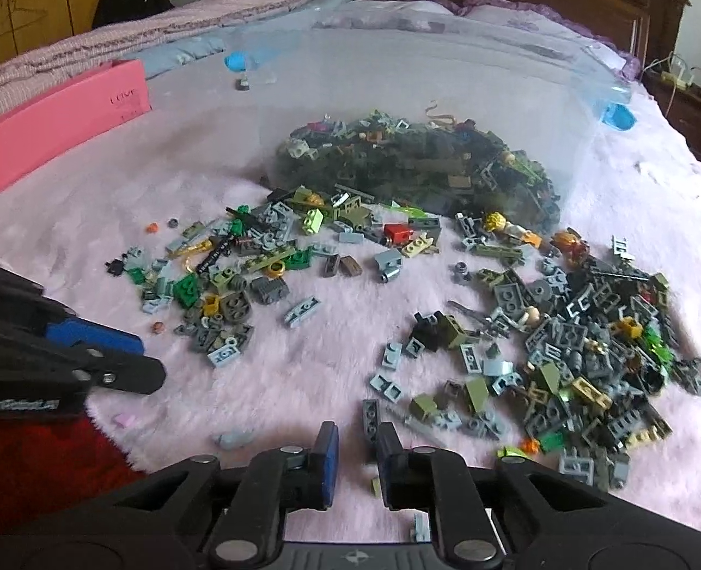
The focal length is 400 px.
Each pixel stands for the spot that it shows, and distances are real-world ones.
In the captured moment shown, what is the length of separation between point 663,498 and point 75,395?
25.8 cm

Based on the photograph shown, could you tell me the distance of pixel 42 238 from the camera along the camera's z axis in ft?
0.97

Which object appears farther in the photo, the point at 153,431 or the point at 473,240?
the point at 473,240

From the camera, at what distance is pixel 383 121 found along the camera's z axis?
26.3 cm

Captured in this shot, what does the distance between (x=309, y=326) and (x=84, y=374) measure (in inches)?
4.74

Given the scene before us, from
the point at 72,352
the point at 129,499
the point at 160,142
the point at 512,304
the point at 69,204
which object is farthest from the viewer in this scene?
the point at 160,142

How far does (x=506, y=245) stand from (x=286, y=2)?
5.031 ft

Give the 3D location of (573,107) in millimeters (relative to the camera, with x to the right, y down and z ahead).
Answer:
(137, -116, 210)

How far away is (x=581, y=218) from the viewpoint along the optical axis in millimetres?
312

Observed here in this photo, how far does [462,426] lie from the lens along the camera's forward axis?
17.4cm

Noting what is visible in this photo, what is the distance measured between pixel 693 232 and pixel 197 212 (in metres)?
0.48

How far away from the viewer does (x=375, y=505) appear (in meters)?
0.15

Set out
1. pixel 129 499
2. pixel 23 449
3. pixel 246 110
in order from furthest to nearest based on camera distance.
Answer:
pixel 246 110 > pixel 23 449 > pixel 129 499

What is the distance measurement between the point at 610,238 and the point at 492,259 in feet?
0.42

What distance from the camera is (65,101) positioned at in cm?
42.7

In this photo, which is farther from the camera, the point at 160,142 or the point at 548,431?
the point at 160,142

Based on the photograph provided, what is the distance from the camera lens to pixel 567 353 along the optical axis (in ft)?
0.64

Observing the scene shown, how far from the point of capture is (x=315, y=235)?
0.27 m

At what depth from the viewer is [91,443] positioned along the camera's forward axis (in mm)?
158

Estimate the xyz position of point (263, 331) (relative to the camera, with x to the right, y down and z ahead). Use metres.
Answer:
(-0.047, 0.025, 0.214)

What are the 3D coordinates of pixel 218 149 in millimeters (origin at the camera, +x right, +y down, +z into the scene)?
(-138, -147, 398)

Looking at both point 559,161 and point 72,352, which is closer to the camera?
point 72,352

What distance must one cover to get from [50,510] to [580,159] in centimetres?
36.7
